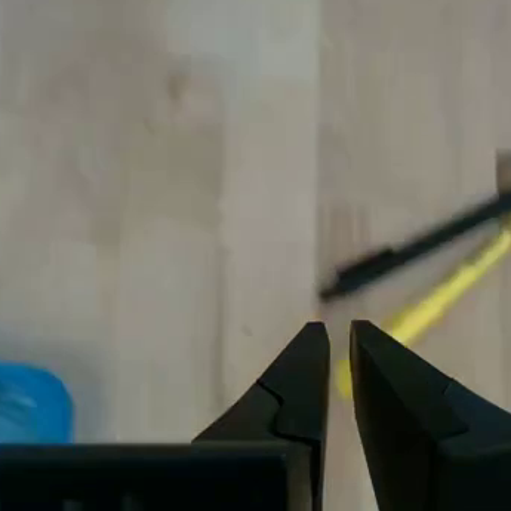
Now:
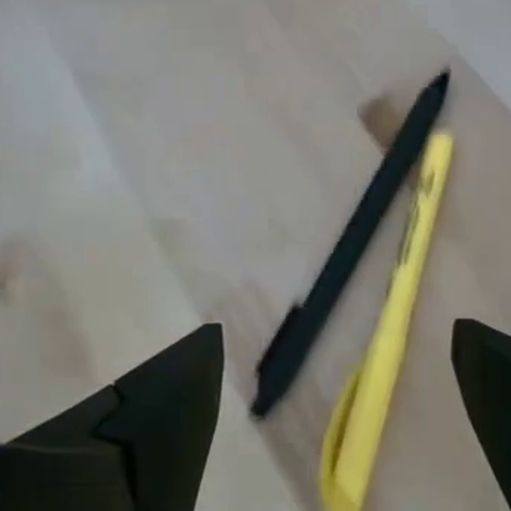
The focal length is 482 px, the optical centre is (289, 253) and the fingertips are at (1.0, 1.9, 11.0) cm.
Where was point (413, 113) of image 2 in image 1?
out of view
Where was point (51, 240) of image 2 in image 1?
[233, 83]
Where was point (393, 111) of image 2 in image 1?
out of view
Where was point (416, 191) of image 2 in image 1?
[503, 228]
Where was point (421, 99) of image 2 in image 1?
out of view
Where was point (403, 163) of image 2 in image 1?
[508, 207]
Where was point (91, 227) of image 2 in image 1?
[271, 94]
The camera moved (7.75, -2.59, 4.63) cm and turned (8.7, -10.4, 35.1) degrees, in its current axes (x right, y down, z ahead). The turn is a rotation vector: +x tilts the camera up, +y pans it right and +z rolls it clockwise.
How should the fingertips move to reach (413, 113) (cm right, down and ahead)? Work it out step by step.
Same point in image 1: out of view, so can't triangulate
Depth ≈ 16.0 cm
Right of the camera = (x - centre x) * depth / focal length = (413 - 289) * 16.0 / 482 = 4.1 cm
Down from the camera = (y - centre y) * depth / focal length = (113 - 253) * 16.0 / 482 = -4.6 cm
From the fingertips = (right, down, depth) - fingertips = (4.1, -4.6, 16.0) - (1.0, 1.9, 11.0) = (3.1, -6.5, 5.0) cm
Is that point where the fingertips would close? no
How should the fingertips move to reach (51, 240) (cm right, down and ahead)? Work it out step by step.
Same point in image 1: (233, 83)
Lens distortion: small
With the camera's turn undone = (233, 83) rotated by (-8.7, 10.4, -35.1) degrees = (254, 194)
Disparity in x = 254 - 51 = 203 px
Pixels from centre = 254 - 289 = -35 px
Depth = (focal length * move right - pixels from centre * move ahead) / disparity = (482 * 7.75 - (-35) * 4.63) / 203 = (3735.5 - (-162.05)) / 203 = 3897.55 / 203 = 19.2 cm
Right of the camera = (x - centre x) * depth / focal length = (51 - 289) * 19.2 / 482 = -9.5 cm
Down from the camera = (y - centre y) * depth / focal length = (240 - 253) * 19.2 / 482 = -0.5 cm
From the fingertips = (right, down, depth) - fingertips = (-9.5, -0.5, 19.2) - (1.0, 1.9, 11.0) = (-10.5, -2.4, 8.2) cm
Is that point where the fingertips would close? no
